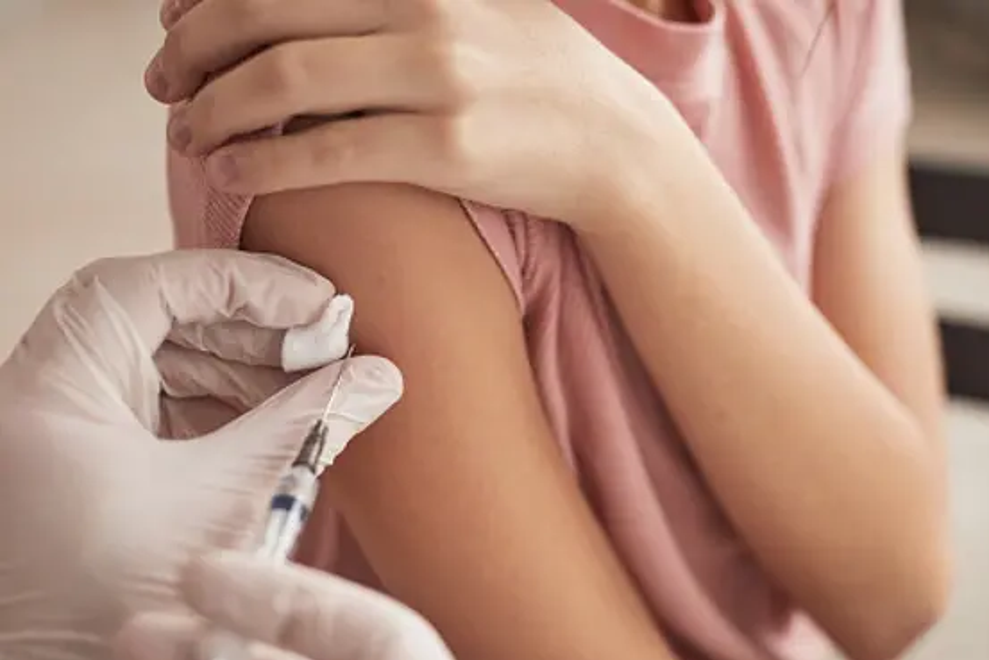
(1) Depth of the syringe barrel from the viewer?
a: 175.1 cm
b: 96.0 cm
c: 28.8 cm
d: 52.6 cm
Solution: d: 52.6 cm
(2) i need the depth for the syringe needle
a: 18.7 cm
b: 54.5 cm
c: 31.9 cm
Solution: b: 54.5 cm
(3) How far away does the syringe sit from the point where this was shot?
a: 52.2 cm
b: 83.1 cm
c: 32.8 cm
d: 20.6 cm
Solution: a: 52.2 cm
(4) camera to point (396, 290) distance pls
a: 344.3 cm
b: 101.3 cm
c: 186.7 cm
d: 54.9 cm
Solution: d: 54.9 cm
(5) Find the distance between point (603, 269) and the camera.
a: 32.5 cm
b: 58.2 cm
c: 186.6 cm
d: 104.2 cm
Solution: b: 58.2 cm
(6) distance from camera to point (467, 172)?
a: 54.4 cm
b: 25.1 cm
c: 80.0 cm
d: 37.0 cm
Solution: a: 54.4 cm
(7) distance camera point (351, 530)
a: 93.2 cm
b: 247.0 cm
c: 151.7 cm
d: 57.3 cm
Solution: d: 57.3 cm
